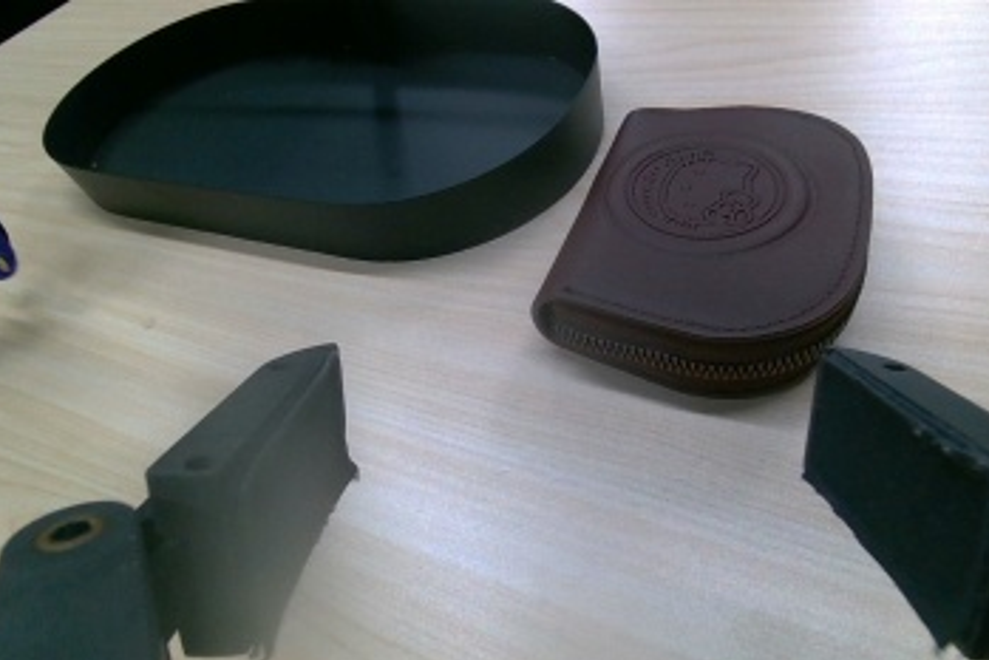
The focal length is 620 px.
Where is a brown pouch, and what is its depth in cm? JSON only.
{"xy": [704, 284], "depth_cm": 16.8}
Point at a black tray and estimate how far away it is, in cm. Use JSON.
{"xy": [355, 128], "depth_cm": 30.2}
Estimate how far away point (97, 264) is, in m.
0.279
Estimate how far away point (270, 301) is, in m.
0.239
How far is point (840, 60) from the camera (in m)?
0.262
